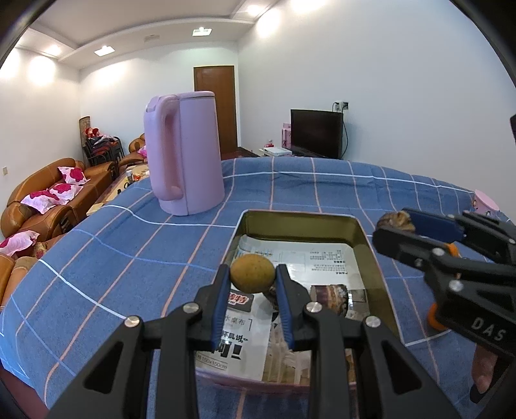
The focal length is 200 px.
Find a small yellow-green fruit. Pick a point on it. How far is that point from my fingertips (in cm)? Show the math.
Where the fingertips would meet: at (252, 271), depth ≈ 13.1 cm
Small yellow-green fruit: at (253, 274), depth ≈ 10.7 cm
Ahead = object depth - fingertip depth = 10.7 - 13.1 = -2.4 cm
Right of the fingertips ≈ 0.1 cm
Down from the fingertips ≈ -0.5 cm
Straight-line distance = sqrt(ahead^2 + right^2 + down^2) = sqrt((-2.4)^2 + 0.1^2 + (-0.5)^2) = 2.5 cm
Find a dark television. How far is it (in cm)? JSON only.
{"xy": [316, 131], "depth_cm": 165.4}
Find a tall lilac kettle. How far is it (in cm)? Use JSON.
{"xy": [181, 130], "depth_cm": 26.9}
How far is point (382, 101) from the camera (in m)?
1.02
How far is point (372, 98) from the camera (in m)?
1.10
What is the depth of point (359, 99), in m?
1.21
